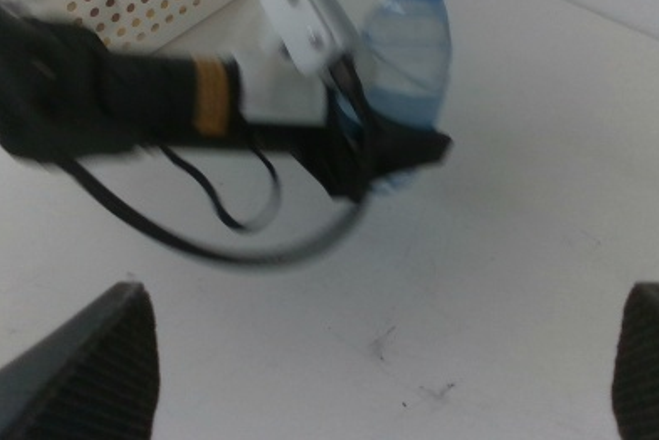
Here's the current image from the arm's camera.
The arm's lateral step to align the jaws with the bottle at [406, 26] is 0.026 meters right.
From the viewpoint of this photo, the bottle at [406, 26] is 0.422 meters away.
